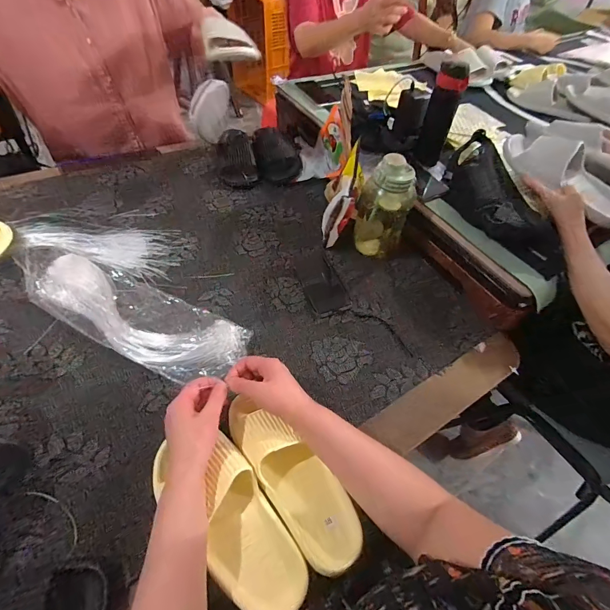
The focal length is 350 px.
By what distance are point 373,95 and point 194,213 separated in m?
0.68

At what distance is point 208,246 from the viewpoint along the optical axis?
2.502 feet

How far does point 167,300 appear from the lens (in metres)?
0.66

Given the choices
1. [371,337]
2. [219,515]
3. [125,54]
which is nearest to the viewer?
[219,515]

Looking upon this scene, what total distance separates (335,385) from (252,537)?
0.23 meters

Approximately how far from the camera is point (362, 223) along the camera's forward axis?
75.5 cm

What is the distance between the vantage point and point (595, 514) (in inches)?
42.97

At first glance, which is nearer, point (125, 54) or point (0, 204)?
point (0, 204)

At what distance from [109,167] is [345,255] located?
25.81 inches

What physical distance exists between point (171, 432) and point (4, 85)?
3.074 feet

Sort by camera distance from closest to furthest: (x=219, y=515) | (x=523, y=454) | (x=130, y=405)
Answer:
(x=219, y=515), (x=130, y=405), (x=523, y=454)

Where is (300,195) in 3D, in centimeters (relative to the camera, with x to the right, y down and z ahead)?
(-1.0, -28.1, 88.1)

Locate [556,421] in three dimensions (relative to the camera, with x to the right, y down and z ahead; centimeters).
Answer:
(55.6, 25.4, 75.9)

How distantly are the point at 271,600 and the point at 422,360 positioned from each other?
1.308 ft

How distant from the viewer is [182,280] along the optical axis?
2.295ft

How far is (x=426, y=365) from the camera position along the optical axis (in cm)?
61.9

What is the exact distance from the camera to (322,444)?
452 millimetres

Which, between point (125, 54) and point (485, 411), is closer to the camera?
point (125, 54)

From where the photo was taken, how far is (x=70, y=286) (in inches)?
25.65

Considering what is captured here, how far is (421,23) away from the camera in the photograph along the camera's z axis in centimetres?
118.9

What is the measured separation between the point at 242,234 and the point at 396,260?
35.2cm

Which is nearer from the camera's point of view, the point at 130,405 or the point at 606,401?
the point at 130,405

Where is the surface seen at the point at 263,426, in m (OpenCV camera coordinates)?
(-0.055, 0.165, 0.493)
